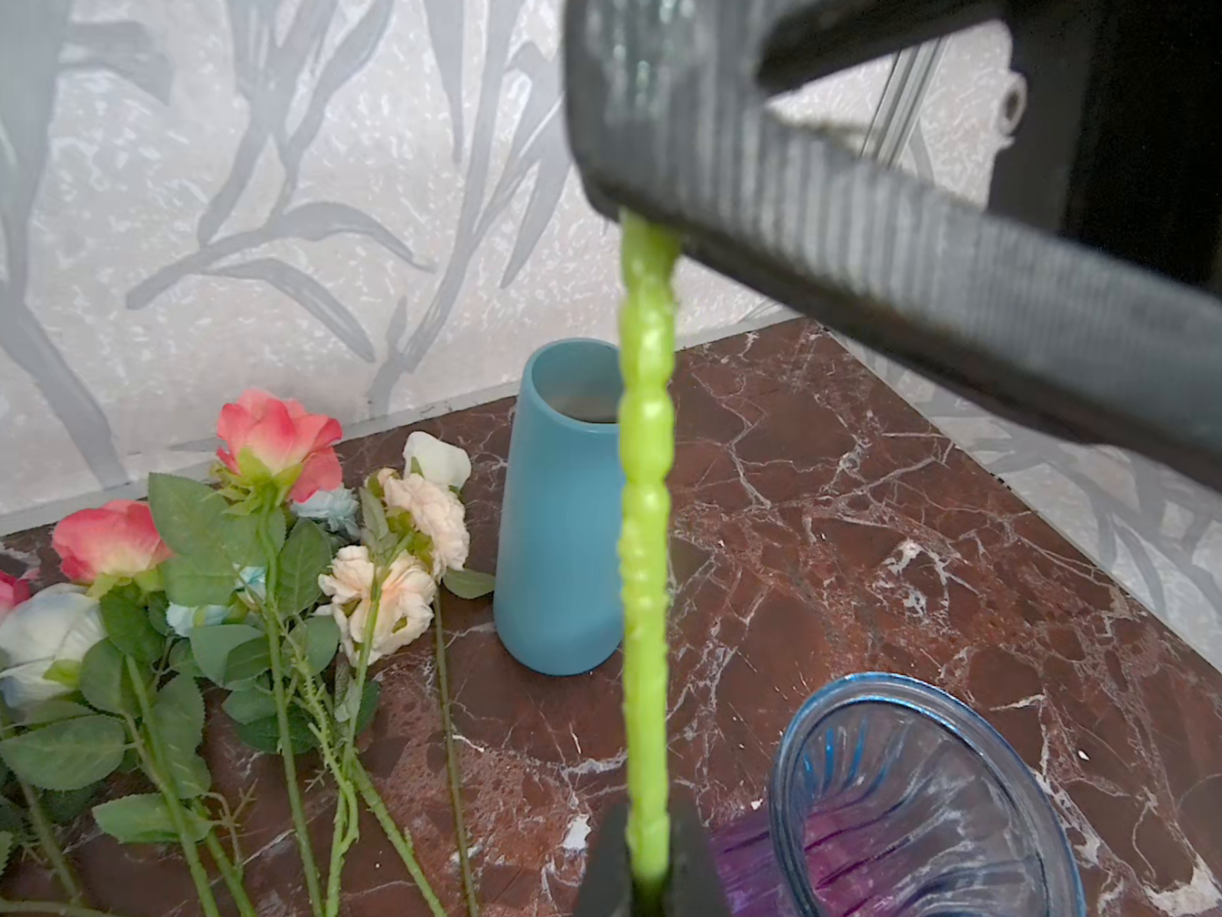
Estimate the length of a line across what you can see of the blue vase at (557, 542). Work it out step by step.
True span ≈ 21.7 cm
Endpoints: (557, 675), (559, 341)
Span in the image = √((559 - 557)² + (675 - 341)²) = 334 px
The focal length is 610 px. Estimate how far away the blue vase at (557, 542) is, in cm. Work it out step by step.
Distance from the camera = focal length · true span / span in the image = 610 · 21.7 / 334 = 39.6 cm
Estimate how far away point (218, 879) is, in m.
0.334
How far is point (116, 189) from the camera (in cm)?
38.5
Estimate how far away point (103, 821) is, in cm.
31.5
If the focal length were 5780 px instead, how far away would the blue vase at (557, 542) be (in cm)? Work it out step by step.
Distance from the camera = focal length · true span / span in the image = 5780 · 21.7 / 334 = 375.5 cm
